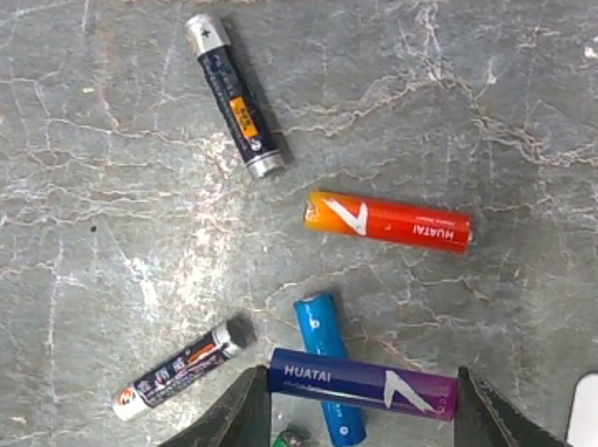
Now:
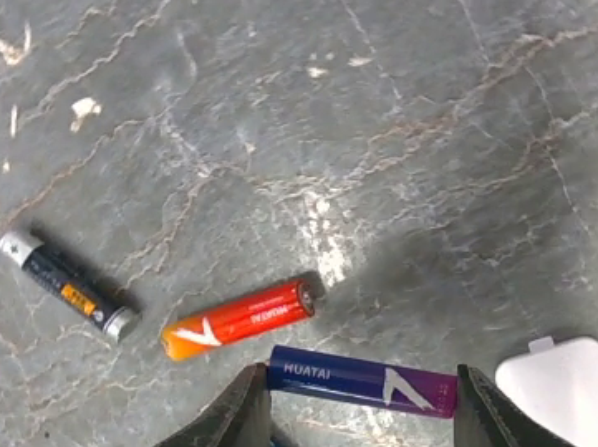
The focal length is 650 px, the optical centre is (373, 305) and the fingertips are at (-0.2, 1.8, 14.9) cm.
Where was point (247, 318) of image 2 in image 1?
[409, 225]
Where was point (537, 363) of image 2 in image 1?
out of view
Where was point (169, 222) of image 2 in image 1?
[371, 99]
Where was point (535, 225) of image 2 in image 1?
out of view
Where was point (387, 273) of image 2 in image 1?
[541, 252]
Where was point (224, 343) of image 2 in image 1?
[369, 236]
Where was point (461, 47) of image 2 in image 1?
out of view
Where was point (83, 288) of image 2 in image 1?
[252, 110]
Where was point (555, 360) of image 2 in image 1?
out of view
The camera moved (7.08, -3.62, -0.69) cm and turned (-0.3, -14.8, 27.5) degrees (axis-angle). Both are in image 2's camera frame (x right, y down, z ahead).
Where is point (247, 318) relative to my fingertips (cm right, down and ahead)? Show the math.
Match in image 1: (409, 225)
Lens distortion: small
With the camera's turn undone = (409, 225) rotated by (0.3, 14.8, -27.5) degrees = (532, 170)
Shift in x = 532 - 247 = 285 px
Pixels from centre = 532 - 373 = 159 px
Depth = (focal length * move right - pixels from centre * move ahead) / shift = (650 * 7.08 - 159 * (-0.69)) / 285 = (4602 - (-109.71)) / 285 = 4711.71 / 285 = 16.5 cm
Right of the camera = (x - centre x) * depth / focal length = (247 - 373) * 16.5 / 650 = -3.2 cm
Down from the camera = (y - centre y) * depth / focal length = (318 - 305) * 16.5 / 650 = 0.3 cm
Offset = (right, down, depth) - fingertips = (-3.2, 0.3, 16.5) - (-0.2, 1.8, 14.9) = (-3.0, -1.5, 1.6) cm
Would the fingertips close on that exact spot? no
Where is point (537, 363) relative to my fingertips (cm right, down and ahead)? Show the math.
Match in image 1: out of view, so can't triangulate
Estimated depth: about 15.9 cm
Right of the camera = (x - centre x) * depth / focal length = (537 - 373) * 15.9 / 650 = 4.0 cm
Down from the camera = (y - centre y) * depth / focal length = (363 - 305) * 15.9 / 650 = 1.4 cm
Offset = (right, down, depth) - fingertips = (4.0, 1.4, 15.9) - (-0.2, 1.8, 14.9) = (4.2, -0.4, 1.0) cm
Would the fingertips close on that exact spot? maybe
